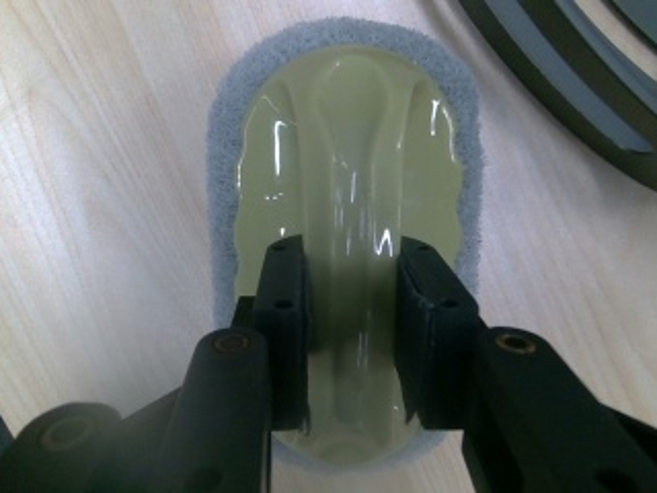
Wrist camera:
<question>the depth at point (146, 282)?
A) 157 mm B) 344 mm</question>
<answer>A</answer>
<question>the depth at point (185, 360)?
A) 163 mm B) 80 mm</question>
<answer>A</answer>
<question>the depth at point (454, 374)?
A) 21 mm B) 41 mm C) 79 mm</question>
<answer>C</answer>
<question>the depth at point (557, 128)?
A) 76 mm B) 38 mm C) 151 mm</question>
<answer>C</answer>
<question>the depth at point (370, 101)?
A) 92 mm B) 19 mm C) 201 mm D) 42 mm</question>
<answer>A</answer>
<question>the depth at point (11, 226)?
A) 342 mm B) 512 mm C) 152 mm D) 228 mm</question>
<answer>C</answer>
